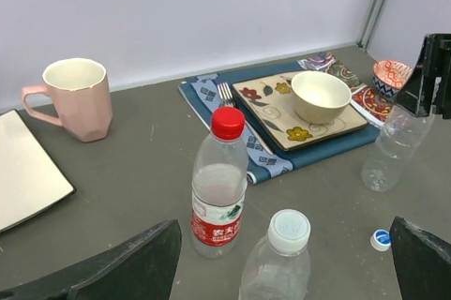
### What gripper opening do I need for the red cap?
roughly 3.1 cm

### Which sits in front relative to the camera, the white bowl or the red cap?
I'd say the red cap.

